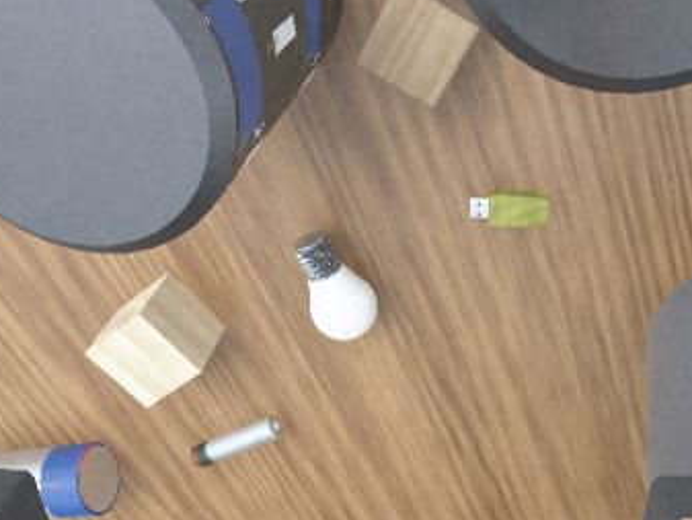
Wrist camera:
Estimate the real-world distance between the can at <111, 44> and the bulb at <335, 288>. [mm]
approx. 149 millimeters

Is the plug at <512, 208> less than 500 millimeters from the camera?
yes

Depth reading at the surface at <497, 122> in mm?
approx. 265 millimeters

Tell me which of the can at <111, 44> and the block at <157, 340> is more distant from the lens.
the block

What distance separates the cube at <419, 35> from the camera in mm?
approx. 231 millimeters

